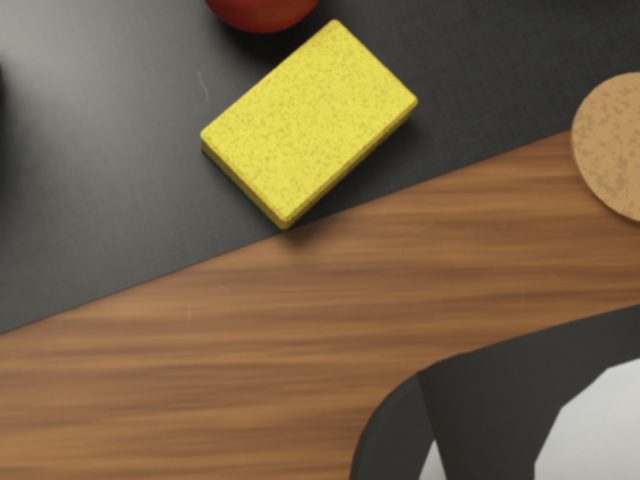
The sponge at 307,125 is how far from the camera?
19.2 inches.
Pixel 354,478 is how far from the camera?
17.8 inches.
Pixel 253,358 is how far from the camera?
19.0 inches.
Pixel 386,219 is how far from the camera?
20.0 inches.
